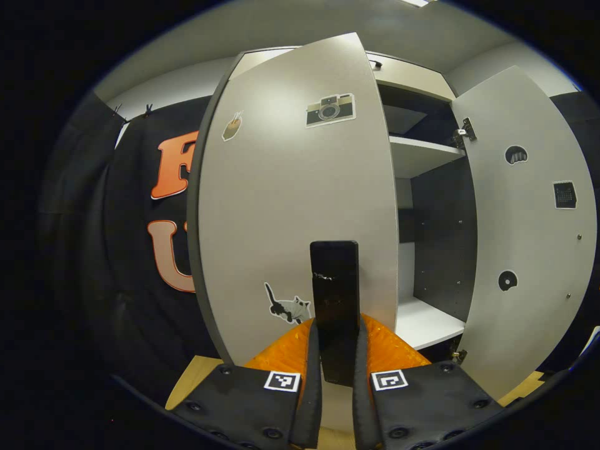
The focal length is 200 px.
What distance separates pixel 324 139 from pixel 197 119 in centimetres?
87.0

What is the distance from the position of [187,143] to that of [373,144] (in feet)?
2.699

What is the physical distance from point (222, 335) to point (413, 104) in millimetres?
639

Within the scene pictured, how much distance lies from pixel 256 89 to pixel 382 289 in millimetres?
296

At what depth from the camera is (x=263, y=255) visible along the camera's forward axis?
184mm

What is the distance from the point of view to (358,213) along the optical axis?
0.152 m

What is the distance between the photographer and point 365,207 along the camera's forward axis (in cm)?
15.0

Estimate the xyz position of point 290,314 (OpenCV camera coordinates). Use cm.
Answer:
(-1.2, 9.6, 17.5)

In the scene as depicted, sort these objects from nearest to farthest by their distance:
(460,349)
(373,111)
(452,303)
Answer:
1. (373,111)
2. (460,349)
3. (452,303)

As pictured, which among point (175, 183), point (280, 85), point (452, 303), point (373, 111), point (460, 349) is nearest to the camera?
point (373, 111)

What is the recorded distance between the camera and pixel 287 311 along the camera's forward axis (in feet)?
0.577

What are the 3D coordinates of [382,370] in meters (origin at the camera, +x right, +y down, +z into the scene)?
(0.033, 0.075, 0.062)

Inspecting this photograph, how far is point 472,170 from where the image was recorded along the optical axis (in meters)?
0.271

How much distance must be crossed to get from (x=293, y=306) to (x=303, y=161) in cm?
15.0

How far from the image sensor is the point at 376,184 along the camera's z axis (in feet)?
0.483

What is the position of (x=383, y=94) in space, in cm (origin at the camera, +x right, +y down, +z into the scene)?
(17.4, -34.4, 33.6)

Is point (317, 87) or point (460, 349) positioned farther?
point (460, 349)

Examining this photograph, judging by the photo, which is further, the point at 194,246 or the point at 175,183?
the point at 175,183

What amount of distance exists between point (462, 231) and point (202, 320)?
0.927 metres

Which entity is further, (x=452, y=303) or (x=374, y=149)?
(x=452, y=303)

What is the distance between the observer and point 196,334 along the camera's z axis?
669 millimetres

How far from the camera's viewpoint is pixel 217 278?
208 millimetres

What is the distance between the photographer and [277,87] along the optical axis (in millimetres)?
185
